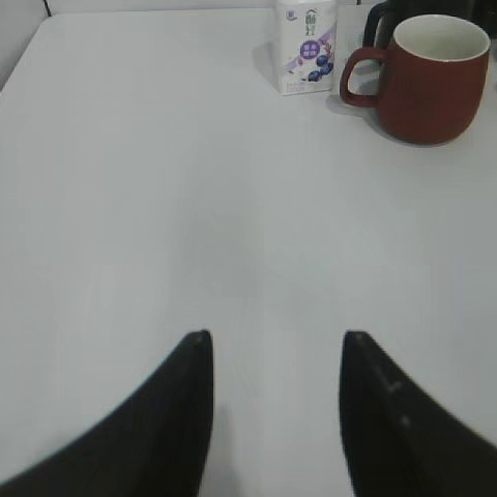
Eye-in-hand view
How far away along the pointing direction is the red handle from the gripper fingertips, in millimetres? Leave out the unit. Answer: 369
How far away along the pointing direction is the red cup from the gripper fingertips, in millimetres? Leave out the unit. Answer: 339
How far should the hand move laterally to line up with the red handle, in millimetres? Answer: right 81
For the red handle, give the up-or-down offset from the gripper's boresight in the wrist image. Measure in millimetres. Answer: up 60
